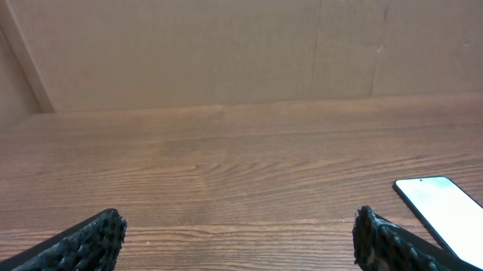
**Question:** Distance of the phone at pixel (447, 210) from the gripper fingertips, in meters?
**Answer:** 0.314

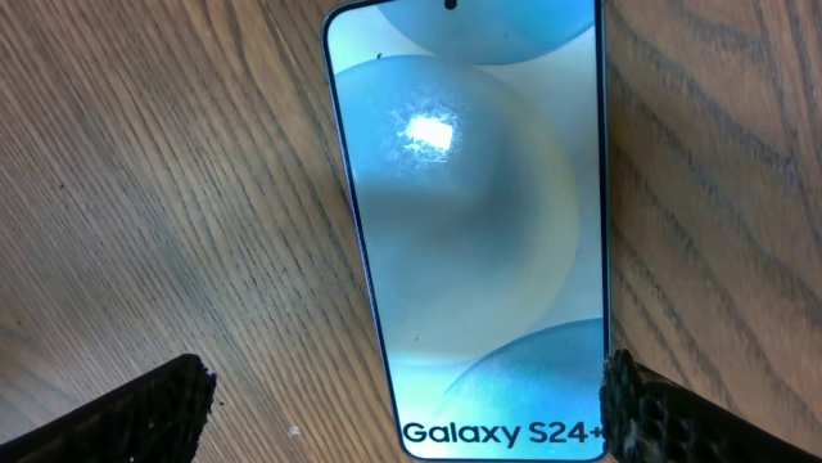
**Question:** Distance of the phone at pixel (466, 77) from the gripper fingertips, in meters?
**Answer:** 0.079

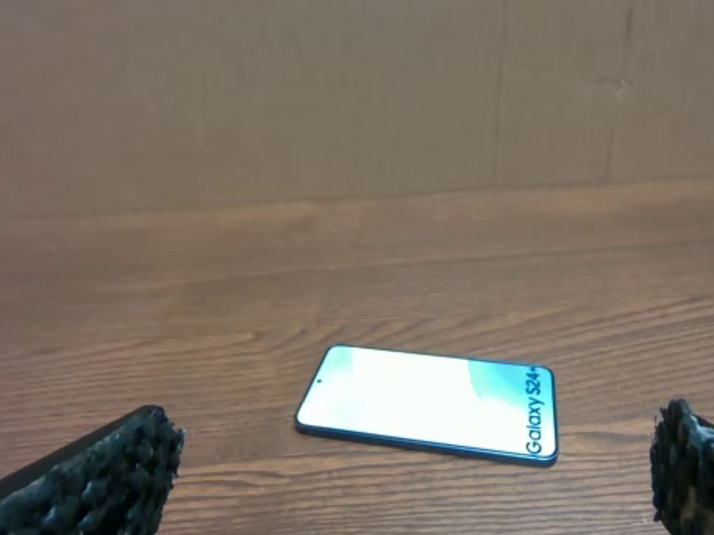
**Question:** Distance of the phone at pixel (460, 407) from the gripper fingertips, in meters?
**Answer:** 0.223

